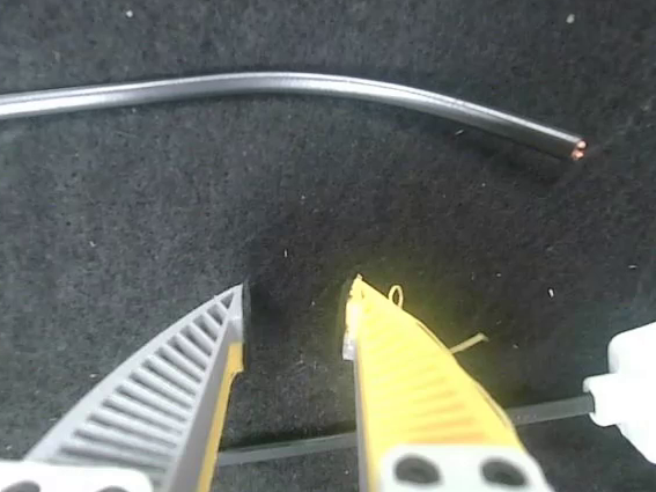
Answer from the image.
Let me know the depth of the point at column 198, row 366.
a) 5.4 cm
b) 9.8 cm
b
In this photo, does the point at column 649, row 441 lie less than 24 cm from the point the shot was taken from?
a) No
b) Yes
b
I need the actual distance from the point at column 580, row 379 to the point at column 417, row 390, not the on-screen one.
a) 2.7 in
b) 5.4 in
a
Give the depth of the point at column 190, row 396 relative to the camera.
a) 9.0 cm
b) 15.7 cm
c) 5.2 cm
a
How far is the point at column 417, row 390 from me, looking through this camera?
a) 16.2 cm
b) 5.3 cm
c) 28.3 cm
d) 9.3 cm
d
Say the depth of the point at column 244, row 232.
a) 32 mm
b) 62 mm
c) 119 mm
c
